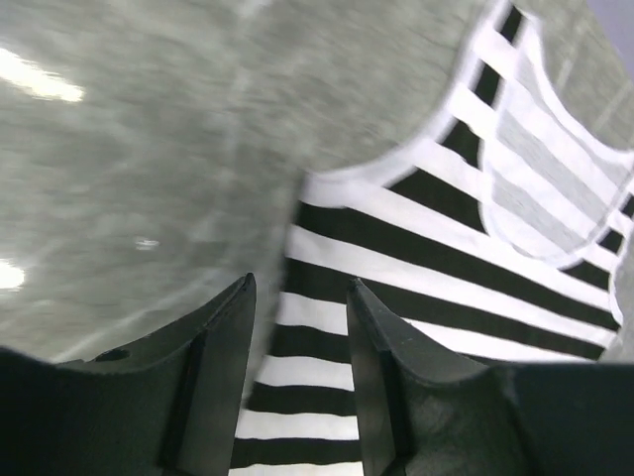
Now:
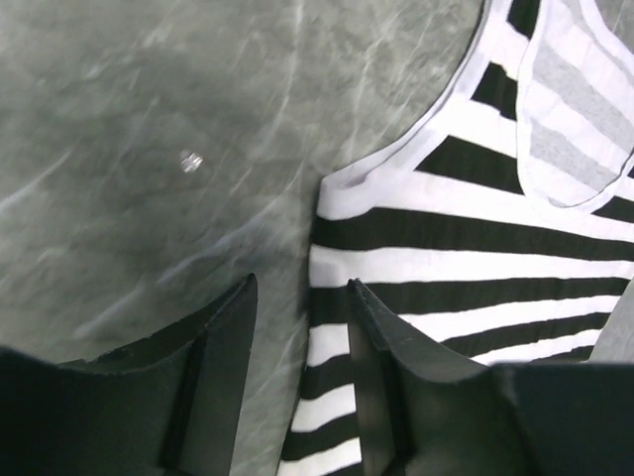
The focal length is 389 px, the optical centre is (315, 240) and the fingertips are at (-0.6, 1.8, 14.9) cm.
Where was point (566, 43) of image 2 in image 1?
[528, 118]
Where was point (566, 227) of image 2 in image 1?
[531, 275]
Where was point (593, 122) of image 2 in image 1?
[558, 188]
